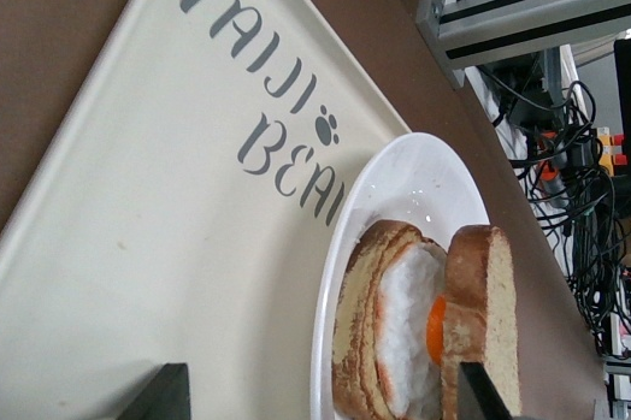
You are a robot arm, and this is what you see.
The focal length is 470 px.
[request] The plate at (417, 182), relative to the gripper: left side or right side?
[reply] The plate at (417, 182)? right.
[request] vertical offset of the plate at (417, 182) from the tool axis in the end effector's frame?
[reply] Go 6.1 centimeters up.
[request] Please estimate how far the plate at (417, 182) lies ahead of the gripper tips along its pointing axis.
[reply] 10.7 centimeters in the pointing direction.
